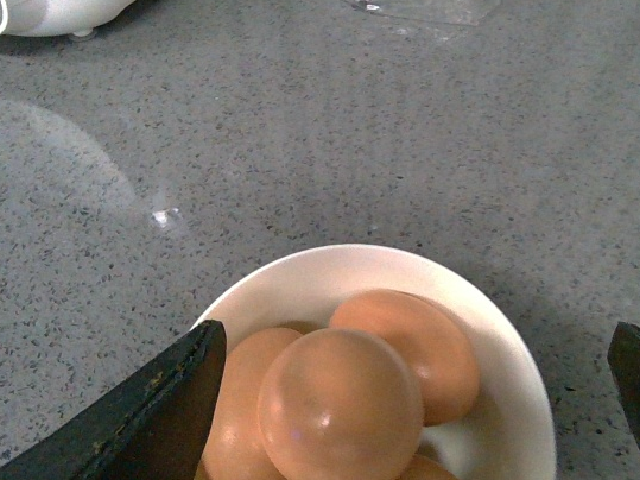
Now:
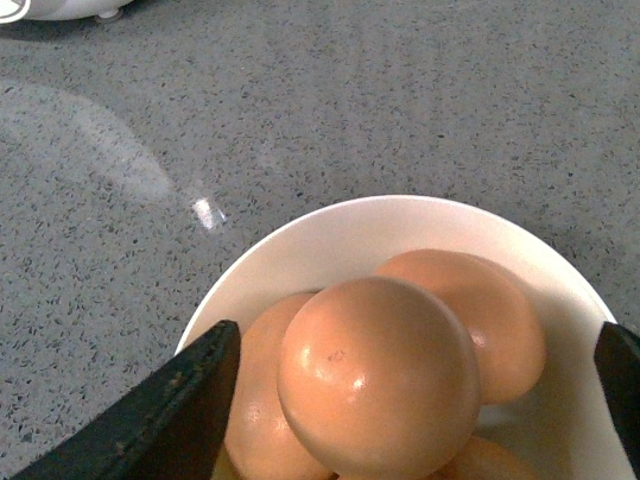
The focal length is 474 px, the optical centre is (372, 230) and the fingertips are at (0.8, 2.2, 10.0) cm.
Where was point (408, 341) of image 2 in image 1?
[366, 388]
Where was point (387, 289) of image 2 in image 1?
[350, 344]
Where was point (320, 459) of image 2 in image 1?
[290, 478]
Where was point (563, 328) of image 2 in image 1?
[494, 363]
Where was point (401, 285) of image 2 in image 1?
[362, 338]
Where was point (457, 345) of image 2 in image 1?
[405, 388]
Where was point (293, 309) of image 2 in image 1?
[267, 348]
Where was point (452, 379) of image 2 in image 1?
[400, 417]
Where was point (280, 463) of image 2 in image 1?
[252, 478]
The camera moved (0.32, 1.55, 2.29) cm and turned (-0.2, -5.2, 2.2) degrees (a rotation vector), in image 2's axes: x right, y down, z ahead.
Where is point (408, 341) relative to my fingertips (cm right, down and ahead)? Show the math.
In image 1: (366, 388)
Lens distortion: small
Without the rotation = (366, 388) rotated by (0.2, 5.2, -2.2) degrees = (415, 386)
Parallax in y = 386 - 341 = 45 px
Pixels from centre = 386 - 230 = 156 px
Depth = (focal length × move down - pixels from centre × move ahead) / parallax = (474 × 1.55 - 156 × 2.29) / 45 = (734.7 - 357.24) / 45 = 377.46 / 45 = 8.4 cm
Right of the camera = (x - centre x) × depth / focal length = (408 - 372) × 8.4 / 474 = 0.6 cm
Down from the camera = (y - centre y) × depth / focal length = (341 - 230) × 8.4 / 474 = 2.0 cm
Offset = (right, down, depth) - fingertips = (0.6, 2.0, 8.4) - (0.8, 2.2, 10.0) = (-0.2, -0.2, -1.6) cm
If I closed now, would that point be between the fingertips? maybe
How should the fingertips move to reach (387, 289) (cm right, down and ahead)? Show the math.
In image 1: (350, 344)
Lens distortion: small
Without the rotation = (350, 344) rotated by (0.2, 5.2, -2.2) degrees = (397, 342)
Parallax in y = 342 - 289 = 53 px
Pixels from centre = 342 - 230 = 112 px
Depth = (focal length × move down - pixels from centre × move ahead) / parallax = (474 × 1.55 - 112 × 2.29) / 53 = (734.7 - 256.48) / 53 = 478.22 / 53 = 9.0 cm
Right of the camera = (x - centre x) × depth / focal length = (387 - 372) × 9.0 / 474 = 0.3 cm
Down from the camera = (y - centre y) × depth / focal length = (289 - 230) × 9.0 / 474 = 1.1 cm
Offset = (right, down, depth) - fingertips = (0.3, 1.1, 9.0) - (0.8, 2.2, 10.0) = (-0.5, -1.1, -1.0) cm
If I closed now, would that point be between the fingertips? maybe
